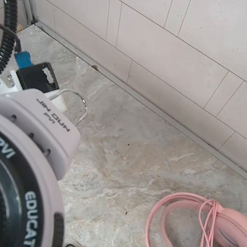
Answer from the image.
| farther object (pixel 147,235 | pixel 162,169) | pixel 162,169 |
| greater camera distance (pixel 65,12, pixel 215,233) | pixel 65,12 |
| camera range to pixel 205,24 (inches) | 19.0 |
| pixel 168,220 distance from viewpoint (inches) | 19.5 |
| sensor-to-pixel 192,219 distance (inches) | 19.9 |
